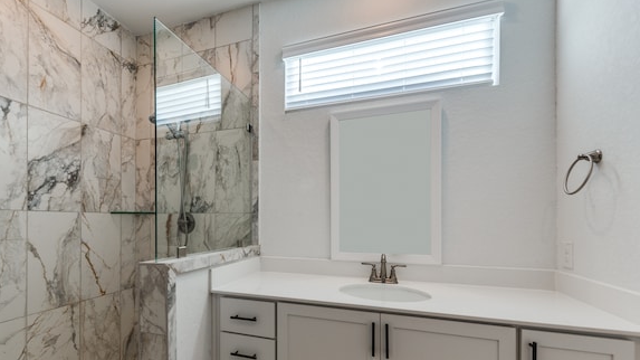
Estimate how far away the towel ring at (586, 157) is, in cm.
122.8
